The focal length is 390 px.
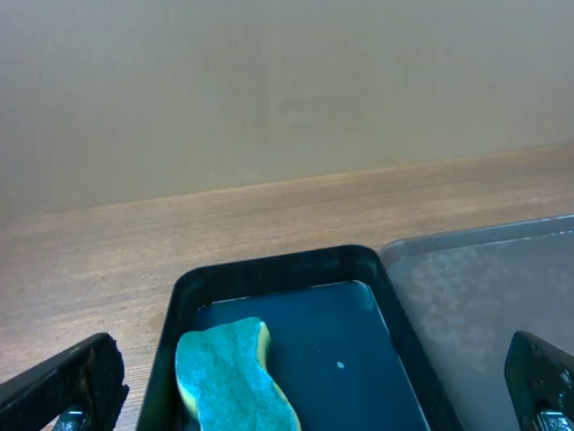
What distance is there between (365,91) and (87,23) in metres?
0.368

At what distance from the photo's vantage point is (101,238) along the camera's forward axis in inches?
20.70

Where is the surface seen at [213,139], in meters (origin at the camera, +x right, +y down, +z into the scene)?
(-0.106, -0.111, 0.575)

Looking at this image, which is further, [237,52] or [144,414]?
[237,52]

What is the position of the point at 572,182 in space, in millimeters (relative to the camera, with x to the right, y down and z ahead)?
(393, -45, 503)

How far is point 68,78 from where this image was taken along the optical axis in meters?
0.521

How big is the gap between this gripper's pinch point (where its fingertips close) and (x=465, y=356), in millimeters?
242

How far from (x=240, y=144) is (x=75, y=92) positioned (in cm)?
22.4

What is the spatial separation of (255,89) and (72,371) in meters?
0.508

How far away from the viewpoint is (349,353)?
0.303 m

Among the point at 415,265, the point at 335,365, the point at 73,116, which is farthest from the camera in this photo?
the point at 73,116

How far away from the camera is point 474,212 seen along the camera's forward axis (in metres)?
0.467

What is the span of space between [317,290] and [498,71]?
0.445 metres

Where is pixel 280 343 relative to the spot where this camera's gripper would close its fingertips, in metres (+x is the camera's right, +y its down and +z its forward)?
(-0.011, 0.072, 0.229)

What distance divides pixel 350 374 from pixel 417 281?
0.407 feet

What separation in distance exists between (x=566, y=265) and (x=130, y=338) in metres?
0.416

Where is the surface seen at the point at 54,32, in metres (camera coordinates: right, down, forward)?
(-0.284, -0.224, 0.495)

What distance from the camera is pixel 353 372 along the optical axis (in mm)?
287

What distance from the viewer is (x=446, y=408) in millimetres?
227

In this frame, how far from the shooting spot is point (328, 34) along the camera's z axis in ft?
1.694

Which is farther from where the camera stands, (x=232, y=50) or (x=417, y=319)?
(x=232, y=50)

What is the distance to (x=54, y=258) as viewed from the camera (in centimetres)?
49.8

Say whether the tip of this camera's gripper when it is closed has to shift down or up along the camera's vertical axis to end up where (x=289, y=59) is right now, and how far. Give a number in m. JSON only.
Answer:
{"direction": "up", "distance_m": 0.246}

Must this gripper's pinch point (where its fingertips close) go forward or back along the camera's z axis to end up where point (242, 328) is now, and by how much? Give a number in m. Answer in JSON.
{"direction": "forward", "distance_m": 0.207}

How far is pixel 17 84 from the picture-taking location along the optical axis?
52.0cm

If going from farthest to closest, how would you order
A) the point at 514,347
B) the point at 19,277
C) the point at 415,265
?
the point at 19,277
the point at 415,265
the point at 514,347
